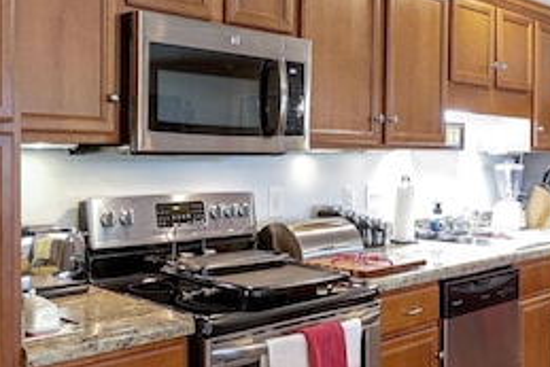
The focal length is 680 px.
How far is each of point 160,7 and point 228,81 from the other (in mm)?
356

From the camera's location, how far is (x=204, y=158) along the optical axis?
2724 millimetres

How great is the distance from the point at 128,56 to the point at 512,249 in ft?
6.79

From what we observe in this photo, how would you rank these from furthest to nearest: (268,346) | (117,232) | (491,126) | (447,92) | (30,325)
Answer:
(491,126)
(447,92)
(117,232)
(268,346)
(30,325)

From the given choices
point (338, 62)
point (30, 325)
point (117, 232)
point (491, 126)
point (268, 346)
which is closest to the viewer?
point (30, 325)

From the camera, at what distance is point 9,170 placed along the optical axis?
145 centimetres

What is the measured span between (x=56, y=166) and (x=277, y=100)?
828 millimetres

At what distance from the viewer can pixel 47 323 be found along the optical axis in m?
1.63

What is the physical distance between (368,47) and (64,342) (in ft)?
6.36

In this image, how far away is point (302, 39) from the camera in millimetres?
2660

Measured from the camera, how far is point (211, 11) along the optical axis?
7.64ft

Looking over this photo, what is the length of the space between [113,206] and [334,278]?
778mm

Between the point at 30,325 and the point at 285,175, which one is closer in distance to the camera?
the point at 30,325

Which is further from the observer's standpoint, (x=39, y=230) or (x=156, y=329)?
(x=39, y=230)

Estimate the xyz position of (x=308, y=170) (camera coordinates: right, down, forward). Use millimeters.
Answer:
(141, -61, 3222)

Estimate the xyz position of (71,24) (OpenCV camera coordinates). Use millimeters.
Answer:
(-605, -472, 1940)

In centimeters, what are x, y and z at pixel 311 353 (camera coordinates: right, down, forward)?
(10, 50, 206)

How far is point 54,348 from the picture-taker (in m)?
1.53

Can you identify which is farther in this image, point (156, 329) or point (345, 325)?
point (345, 325)

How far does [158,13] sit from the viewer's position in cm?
214

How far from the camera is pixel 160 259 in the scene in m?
2.39

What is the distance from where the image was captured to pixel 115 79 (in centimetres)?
206

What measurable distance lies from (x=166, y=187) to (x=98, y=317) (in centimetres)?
85
